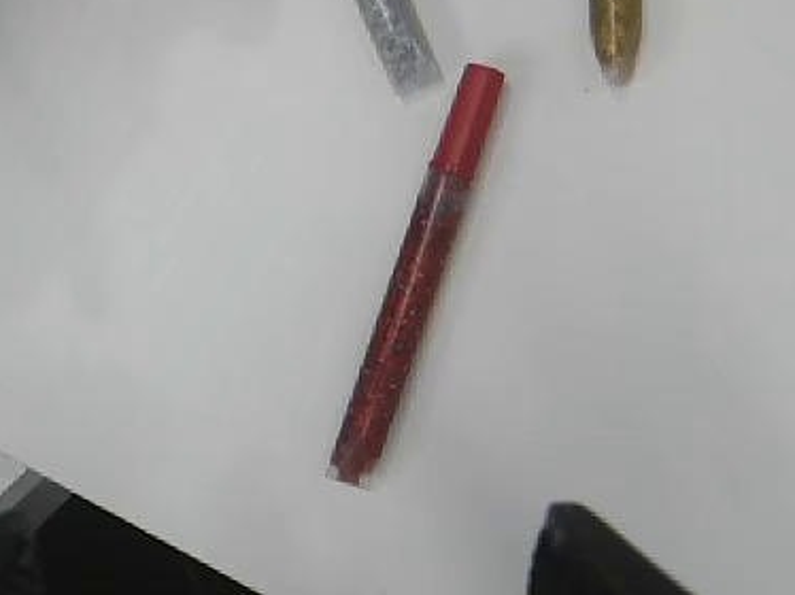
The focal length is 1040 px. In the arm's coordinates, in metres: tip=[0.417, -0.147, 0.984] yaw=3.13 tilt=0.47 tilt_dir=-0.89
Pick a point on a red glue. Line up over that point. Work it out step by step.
Red glue: pixel (419, 275)
Going straight down, the gripper lands at: (471, 355)
Offset right in the picture ≈ -0.014 m
Offset up in the picture ≈ 0.025 m
Picture right, in the arm's axes = (cos(yaw), sin(yaw)) = (cos(3.13), sin(3.13)) = (-1.000, 0.012)
Picture up, in the arm's axes = (-sin(yaw), cos(yaw)) = (-0.012, -1.000)
Move = offset right × picture right + offset up × picture up = -0.014 × (-1.000, 0.012) + 0.025 × (-0.012, -1.000) = (0.014, -0.025) m
Target = tip + move = (0.417, -0.147) + (0.014, -0.025) = (0.431, -0.172) m
Distance to move = √(0.014² + (-0.025)²) = 0.029 m
Lined up already (within 0.02 m)? 0.029 ≥ 0.02, so no
